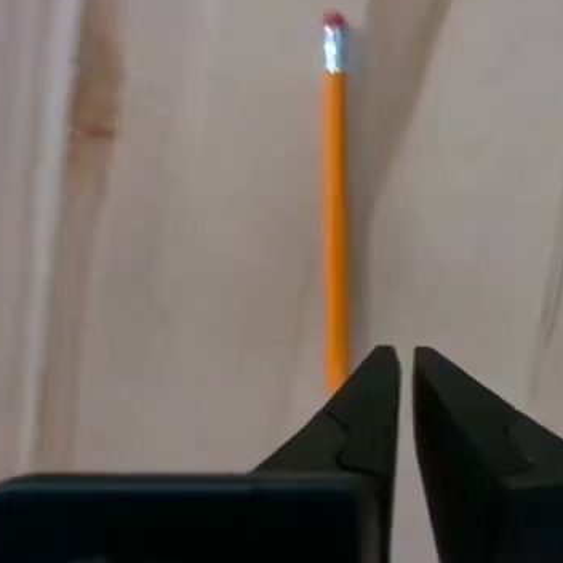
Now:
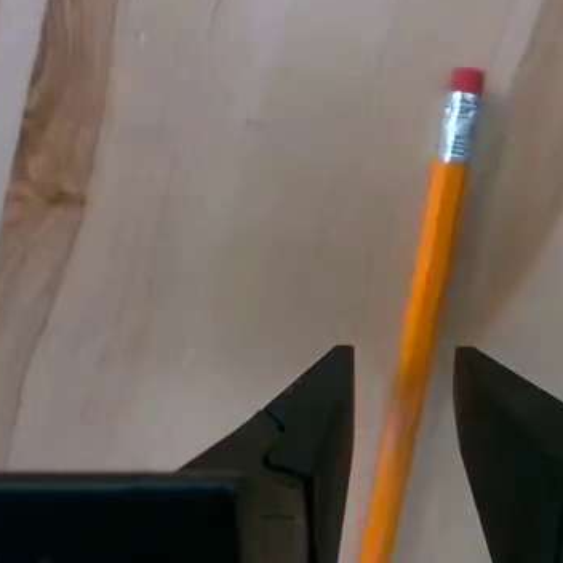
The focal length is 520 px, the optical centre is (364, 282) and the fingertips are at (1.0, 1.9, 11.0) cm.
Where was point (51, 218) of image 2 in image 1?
[93, 149]
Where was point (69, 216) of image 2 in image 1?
[103, 150]
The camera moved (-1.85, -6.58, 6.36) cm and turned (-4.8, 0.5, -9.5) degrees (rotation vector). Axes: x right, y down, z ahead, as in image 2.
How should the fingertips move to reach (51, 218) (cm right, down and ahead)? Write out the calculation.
In image 1: (93, 149)
Lens distortion: small
Without the rotation = (93, 149) rotated by (4.8, -0.5, 9.5) degrees = (109, 56)
Disparity in y = 56 - 218 = -162 px
Pixels from centre = 56 - 282 = -226 px
Depth = (focal length * move down - pixels from centre * move ahead) / disparity = (520 * (-6.58) - (-226) * 6.36) / (-162) = (-3421.6 - (-1437.36)) / (-162) = -1984.24 / (-162) = 12.2 cm
Right of the camera = (x - centre x) * depth / focal length = (51 - 364) * 12.2 / 520 = -7.3 cm
Down from the camera = (y - centre y) * depth / focal length = (218 - 282) * 12.2 / 520 = -1.5 cm
Offset = (right, down, depth) - fingertips = (-7.3, -1.5, 12.2) - (1.0, 1.9, 11.0) = (-8.3, -3.4, 1.2) cm
Between the fingers? no
